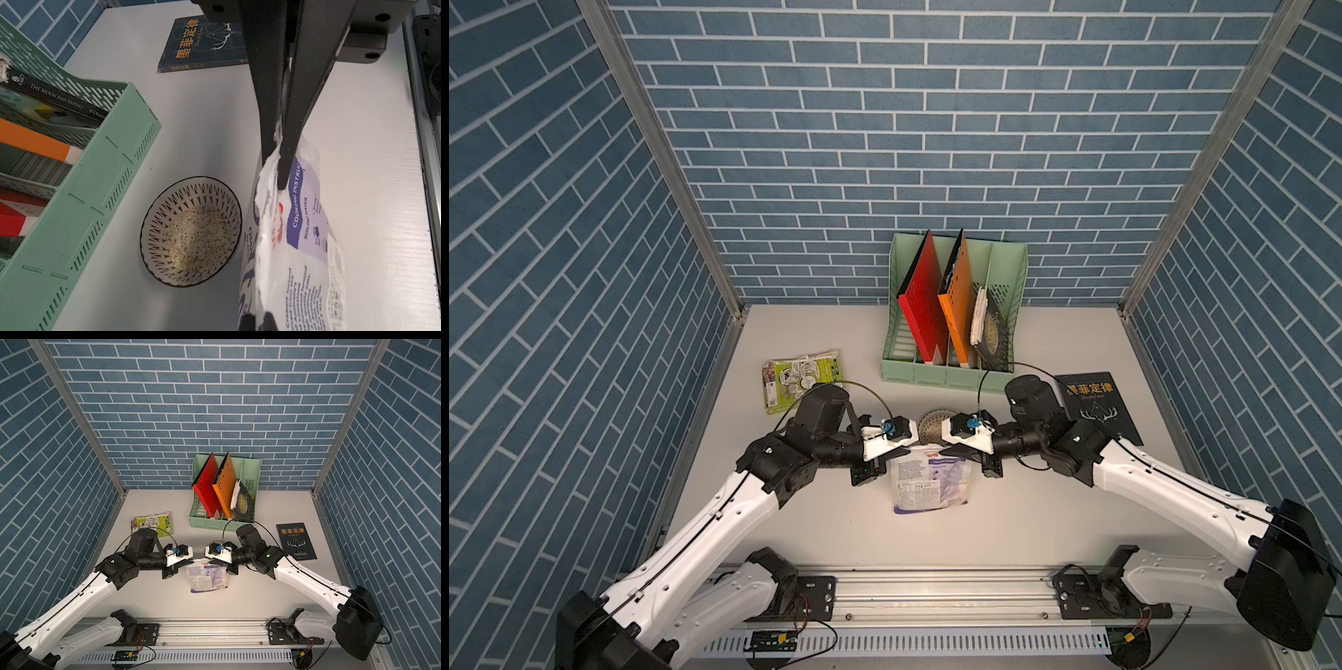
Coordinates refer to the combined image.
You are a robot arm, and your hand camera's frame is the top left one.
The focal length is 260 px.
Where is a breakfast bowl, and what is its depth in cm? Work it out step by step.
Pixel: (154, 226)
Endpoints: (157, 197), (225, 265)
Size in pixels = sqrt((225 - 157)^2 + (265 - 197)^2) = 96 px
Real size ≈ 10.5 cm
Depth = focal length * real size / size in pixels = 260 * 10.5 / 96 = 28.4 cm
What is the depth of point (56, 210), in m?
0.288
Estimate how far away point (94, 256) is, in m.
0.340
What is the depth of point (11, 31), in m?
0.319
